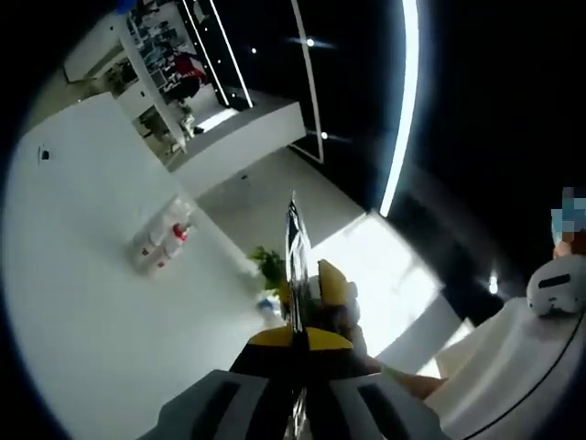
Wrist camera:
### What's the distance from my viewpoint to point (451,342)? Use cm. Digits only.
187.6

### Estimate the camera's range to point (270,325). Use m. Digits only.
1.024

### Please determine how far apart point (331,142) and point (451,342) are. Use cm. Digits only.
384.7

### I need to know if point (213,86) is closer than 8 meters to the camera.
Yes

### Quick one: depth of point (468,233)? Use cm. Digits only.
181.8

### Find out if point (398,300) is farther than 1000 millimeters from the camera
Yes

